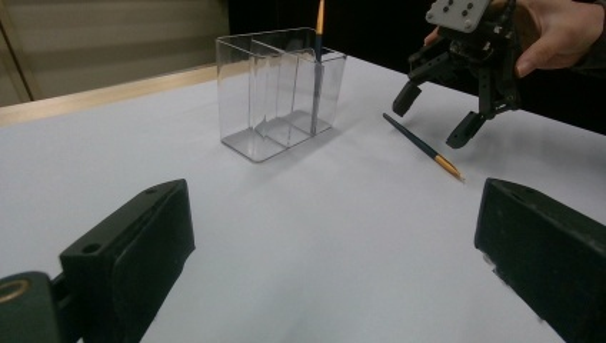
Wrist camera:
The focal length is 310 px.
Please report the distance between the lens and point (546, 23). roughly 29 centimeters
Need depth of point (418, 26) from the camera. roughly 93 centimeters
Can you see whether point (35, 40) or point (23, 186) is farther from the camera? point (35, 40)
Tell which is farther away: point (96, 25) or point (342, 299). point (96, 25)
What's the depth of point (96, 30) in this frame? roughly 126 centimeters
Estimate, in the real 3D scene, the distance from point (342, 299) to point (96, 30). roughly 153 centimeters
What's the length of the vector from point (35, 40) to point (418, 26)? roughly 134 centimeters
